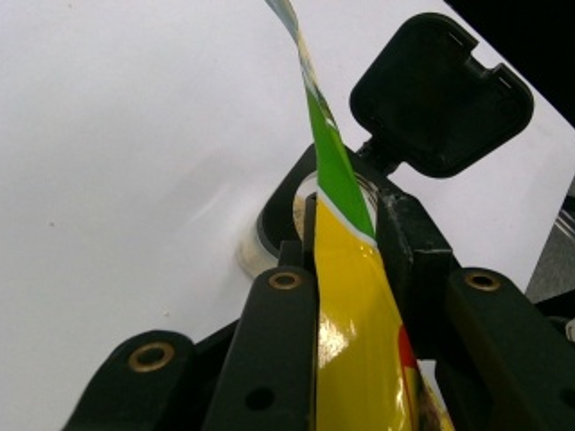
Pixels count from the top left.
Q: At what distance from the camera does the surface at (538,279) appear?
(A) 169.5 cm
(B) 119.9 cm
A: B
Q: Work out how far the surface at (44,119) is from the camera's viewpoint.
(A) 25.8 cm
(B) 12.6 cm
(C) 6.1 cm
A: A
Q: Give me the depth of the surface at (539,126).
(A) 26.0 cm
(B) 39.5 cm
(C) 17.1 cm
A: B
